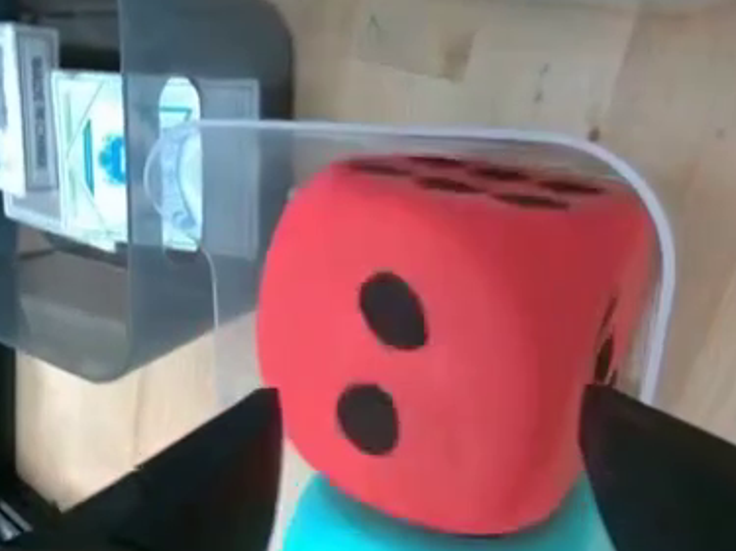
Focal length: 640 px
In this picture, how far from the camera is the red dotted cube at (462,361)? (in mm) Looks like 129 millimeters.
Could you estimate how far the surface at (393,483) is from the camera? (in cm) Close to 14.7 centimeters.
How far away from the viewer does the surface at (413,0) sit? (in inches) Somewhere near 8.1 inches.
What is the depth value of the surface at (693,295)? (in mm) Looks like 178 millimeters.
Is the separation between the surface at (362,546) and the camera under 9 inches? Yes
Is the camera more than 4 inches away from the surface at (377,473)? Yes
